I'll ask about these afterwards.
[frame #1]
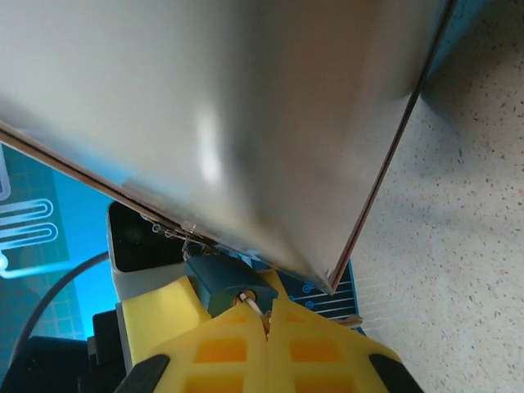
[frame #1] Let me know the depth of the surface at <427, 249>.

0.284 metres.

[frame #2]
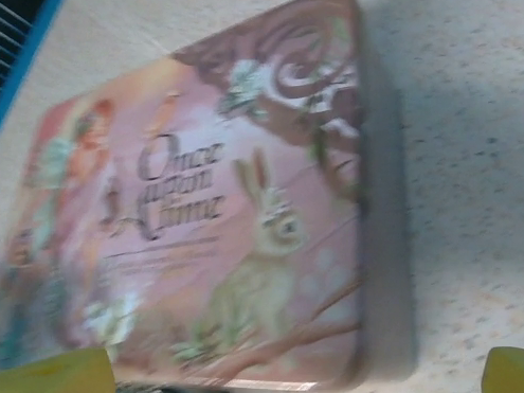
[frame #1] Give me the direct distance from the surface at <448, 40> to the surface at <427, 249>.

0.170 metres.

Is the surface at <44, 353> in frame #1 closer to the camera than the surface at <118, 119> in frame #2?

Yep.

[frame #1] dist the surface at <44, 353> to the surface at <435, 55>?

0.324 metres.

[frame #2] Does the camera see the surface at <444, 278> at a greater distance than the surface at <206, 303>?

Yep.

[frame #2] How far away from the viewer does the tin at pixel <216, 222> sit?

0.182 metres.

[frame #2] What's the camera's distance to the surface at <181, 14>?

0.430 metres.

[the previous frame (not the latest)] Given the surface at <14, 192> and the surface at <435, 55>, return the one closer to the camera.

The surface at <435, 55>.

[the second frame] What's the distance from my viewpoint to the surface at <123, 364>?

0.183 metres.

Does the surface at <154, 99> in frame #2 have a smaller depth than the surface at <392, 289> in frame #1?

Yep.

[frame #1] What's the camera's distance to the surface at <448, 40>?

0.203 metres.

